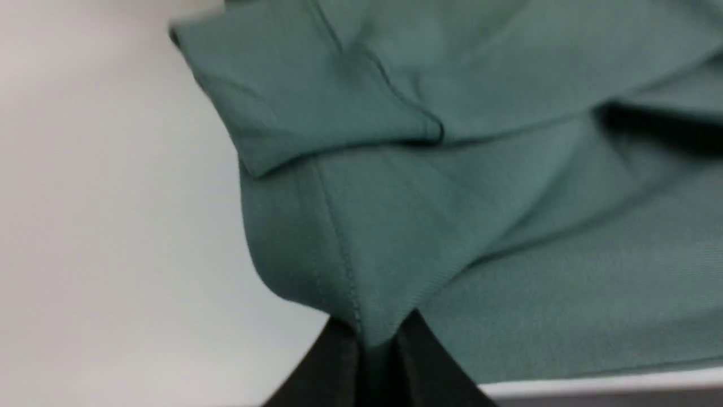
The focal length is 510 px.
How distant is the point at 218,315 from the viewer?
0.892 ft

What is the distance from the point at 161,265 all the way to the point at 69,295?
5.3 centimetres

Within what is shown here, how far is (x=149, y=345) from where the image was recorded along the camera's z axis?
27.5 cm

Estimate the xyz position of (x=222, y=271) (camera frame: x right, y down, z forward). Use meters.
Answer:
(-0.075, 0.032, 0.268)

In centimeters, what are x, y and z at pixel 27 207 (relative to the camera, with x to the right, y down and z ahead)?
(-17.4, -0.1, 26.5)

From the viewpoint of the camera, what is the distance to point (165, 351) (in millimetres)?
276

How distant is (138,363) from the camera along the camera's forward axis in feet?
0.908

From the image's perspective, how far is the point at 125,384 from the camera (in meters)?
0.279

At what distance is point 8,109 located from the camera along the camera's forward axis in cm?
25.5

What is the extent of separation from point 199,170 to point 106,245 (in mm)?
64

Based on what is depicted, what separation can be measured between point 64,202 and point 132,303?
63mm

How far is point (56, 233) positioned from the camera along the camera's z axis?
0.876 feet

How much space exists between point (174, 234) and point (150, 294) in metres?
0.036

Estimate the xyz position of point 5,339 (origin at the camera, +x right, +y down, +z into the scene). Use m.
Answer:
(-0.194, 0.070, 0.276)

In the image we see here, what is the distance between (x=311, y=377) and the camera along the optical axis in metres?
0.083

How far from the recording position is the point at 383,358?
9.7cm

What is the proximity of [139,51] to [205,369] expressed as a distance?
0.167 m

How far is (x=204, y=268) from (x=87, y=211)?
0.067 meters
